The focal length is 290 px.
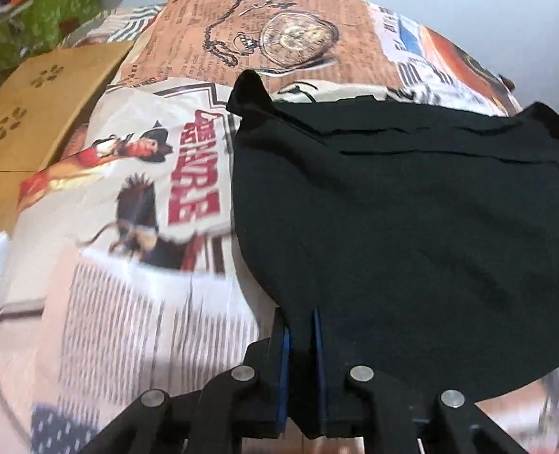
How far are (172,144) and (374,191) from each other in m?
0.196

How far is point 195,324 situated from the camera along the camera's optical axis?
15.8 cm

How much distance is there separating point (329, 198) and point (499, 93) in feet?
1.862

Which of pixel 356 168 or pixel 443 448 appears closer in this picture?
pixel 443 448

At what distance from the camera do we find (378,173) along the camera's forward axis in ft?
0.643

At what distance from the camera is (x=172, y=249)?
180 mm

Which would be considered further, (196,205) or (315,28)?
(315,28)

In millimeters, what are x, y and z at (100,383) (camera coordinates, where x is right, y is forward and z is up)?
(-109, 133, -90)

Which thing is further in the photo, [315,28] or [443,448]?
[315,28]

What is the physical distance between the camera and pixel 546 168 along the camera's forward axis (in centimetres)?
22.9

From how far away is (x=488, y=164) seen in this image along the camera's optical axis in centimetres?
21.5

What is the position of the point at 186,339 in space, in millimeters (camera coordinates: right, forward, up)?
(-54, 153, -63)

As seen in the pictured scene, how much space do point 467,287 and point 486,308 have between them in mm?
21

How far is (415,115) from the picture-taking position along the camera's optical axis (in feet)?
0.783

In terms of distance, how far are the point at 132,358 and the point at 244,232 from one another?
0.330 ft

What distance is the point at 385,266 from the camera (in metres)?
0.160

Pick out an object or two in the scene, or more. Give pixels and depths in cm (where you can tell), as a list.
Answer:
- flat cardboard box [25, 121]
- green bag [38, 16]
- bed [134, 299]: 15.9 cm
- black garment [420, 231]: 17.4 cm

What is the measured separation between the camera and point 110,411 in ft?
0.410
